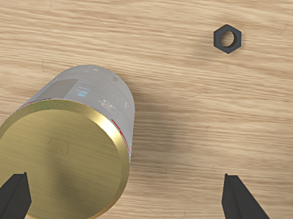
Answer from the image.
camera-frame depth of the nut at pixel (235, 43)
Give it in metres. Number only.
0.268
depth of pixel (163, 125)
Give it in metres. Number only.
0.297
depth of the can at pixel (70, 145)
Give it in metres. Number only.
0.183
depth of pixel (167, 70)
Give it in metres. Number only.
0.283
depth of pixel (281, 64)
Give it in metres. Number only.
0.282
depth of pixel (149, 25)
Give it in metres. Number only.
0.272
